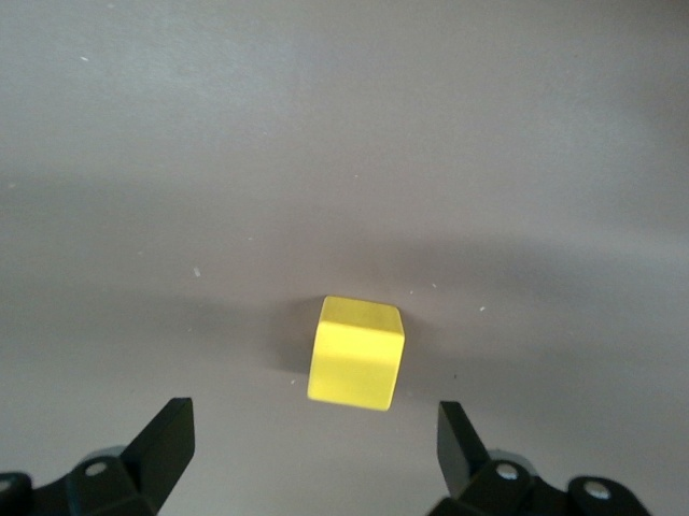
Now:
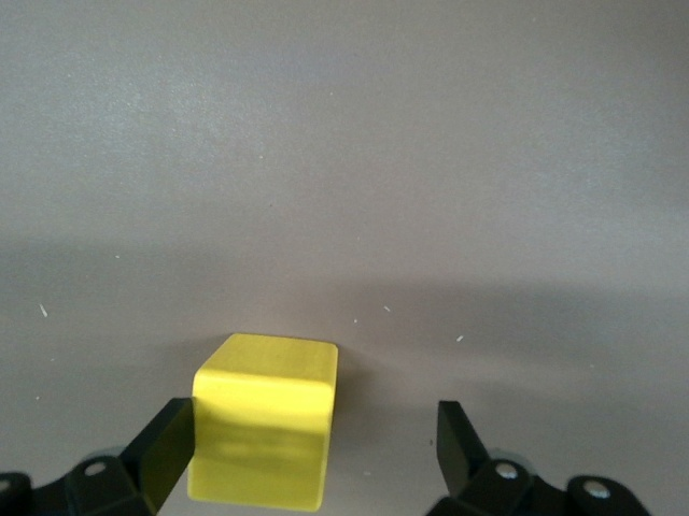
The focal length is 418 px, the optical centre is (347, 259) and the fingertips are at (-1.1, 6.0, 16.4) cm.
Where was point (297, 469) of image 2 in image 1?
[376, 385]
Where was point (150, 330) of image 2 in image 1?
[270, 290]
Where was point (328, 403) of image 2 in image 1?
[401, 347]
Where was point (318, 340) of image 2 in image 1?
[385, 303]
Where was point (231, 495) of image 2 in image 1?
[334, 398]
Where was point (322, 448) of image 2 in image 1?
[393, 374]
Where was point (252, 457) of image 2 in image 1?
[349, 376]
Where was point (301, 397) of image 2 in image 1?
[384, 342]
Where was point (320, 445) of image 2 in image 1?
[392, 372]
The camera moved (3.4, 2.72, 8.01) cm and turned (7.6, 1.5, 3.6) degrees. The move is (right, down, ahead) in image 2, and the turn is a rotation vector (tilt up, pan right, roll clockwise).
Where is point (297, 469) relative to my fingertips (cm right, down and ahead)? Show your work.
In image 1: (376, 385)
Lens distortion: small
Corrected for the turn = (376, 385) rotated by (-7.6, -1.5, -3.6) degrees = (376, 446)
Shift in x = 376 − 297 = 79 px
Pixels from centre = 376 − 347 = 29 px
Depth = (focal length × move right − pixels from centre × move ahead) / shift = (418 × 3.4 − 29 × 8.01) / 79 = (1421.2 − 232.29) / 79 = 1188.91 / 79 = 15.0 cm
Right of the camera = (x − centre x) × depth / focal length = (297 − 347) × 15.0 / 418 = -1.8 cm
Down from the camera = (y − centre y) × depth / focal length = (469 − 259) × 15.0 / 418 = 7.5 cm
From the fingertips = (right, down, depth) − fingertips = (-1.8, 7.5, 15.0) − (-1.1, 6.0, 16.4) = (-0.7, 1.5, -1.4) cm
Is that point where the fingertips would close? maybe
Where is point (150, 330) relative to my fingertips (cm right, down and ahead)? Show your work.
In image 1: (270, 290)
Lens distortion: small
Corrected for the turn = (270, 290) rotated by (-7.6, -1.5, -3.6) degrees = (261, 352)
Shift in x = 261 − 150 = 111 px
Pixels from centre = 261 − 347 = -86 px
Depth = (focal length × move right − pixels from centre × move ahead) / shift = (418 × 3.4 − (-86) × 8.01) / 111 = (1421.2 − (-688.86)) / 111 = 2110.06 / 111 = 19.0 cm
Right of the camera = (x − centre x) × depth / focal length = (150 − 347) × 19.0 / 418 = -9.0 cm
Down from the camera = (y − centre y) × depth / focal length = (330 − 259) × 19.0 / 418 = 3.2 cm
From the fingertips = (right, down, depth) − fingertips = (-9.0, 3.2, 19.0) − (-1.1, 6.0, 16.4) = (-7.9, -2.8, 2.6) cm
Is that point where the fingertips would close? no
